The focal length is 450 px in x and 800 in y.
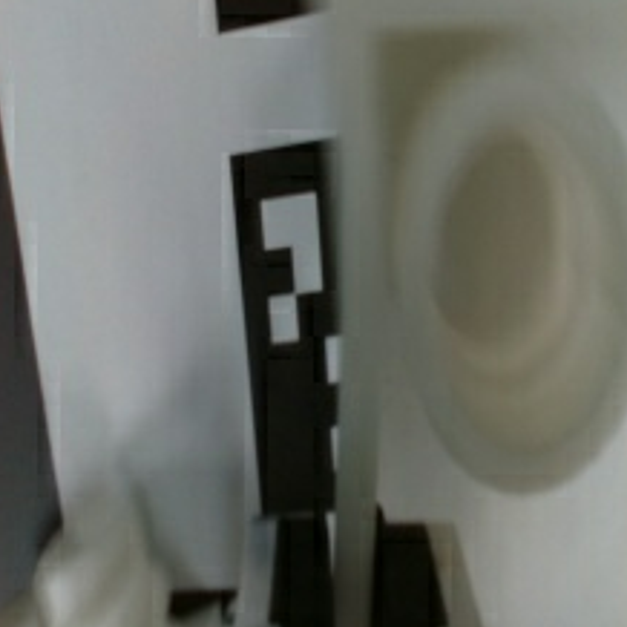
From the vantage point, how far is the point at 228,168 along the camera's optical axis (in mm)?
96

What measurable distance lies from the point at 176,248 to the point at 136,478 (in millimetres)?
34

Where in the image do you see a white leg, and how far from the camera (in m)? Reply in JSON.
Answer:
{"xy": [96, 570], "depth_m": 0.087}

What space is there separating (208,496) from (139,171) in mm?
44

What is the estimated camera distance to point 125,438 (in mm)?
108

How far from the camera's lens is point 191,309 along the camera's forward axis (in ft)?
0.33

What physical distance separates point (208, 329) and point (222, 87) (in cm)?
3.0

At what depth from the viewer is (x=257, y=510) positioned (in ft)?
0.35

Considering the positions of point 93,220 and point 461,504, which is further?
point 93,220

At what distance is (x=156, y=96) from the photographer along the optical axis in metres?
0.10

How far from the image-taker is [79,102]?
3.85 inches

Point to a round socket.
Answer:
(516, 251)

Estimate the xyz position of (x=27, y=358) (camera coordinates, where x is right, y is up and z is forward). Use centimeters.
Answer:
(-6.8, -0.6, 10.9)

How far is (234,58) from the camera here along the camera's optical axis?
0.09m

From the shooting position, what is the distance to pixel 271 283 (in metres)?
0.10

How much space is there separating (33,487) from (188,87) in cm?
7.0

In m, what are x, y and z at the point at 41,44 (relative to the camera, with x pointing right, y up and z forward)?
(-0.058, 0.032, 0.097)
